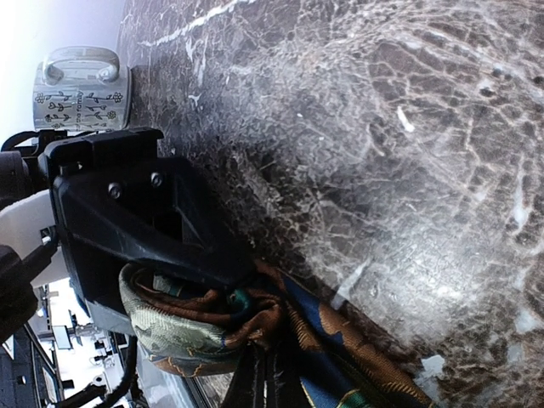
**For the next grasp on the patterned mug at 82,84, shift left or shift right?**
Pretty sure it's left.

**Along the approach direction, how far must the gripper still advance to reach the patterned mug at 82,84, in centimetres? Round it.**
Roughly 23 cm.

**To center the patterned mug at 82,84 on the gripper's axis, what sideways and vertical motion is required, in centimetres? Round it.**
It's 20 cm to the left and 9 cm up.

